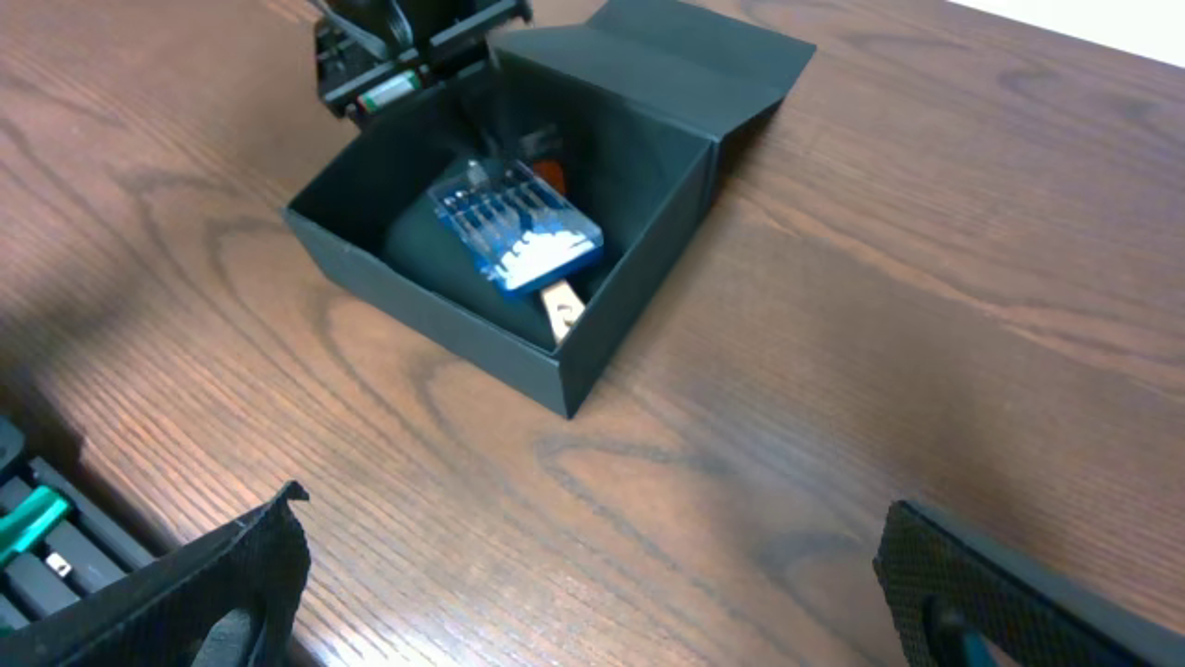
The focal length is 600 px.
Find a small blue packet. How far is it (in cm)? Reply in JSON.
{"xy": [532, 239], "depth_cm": 38.3}
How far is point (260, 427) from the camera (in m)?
0.37
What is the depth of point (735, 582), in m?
0.32
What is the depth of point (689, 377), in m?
0.38
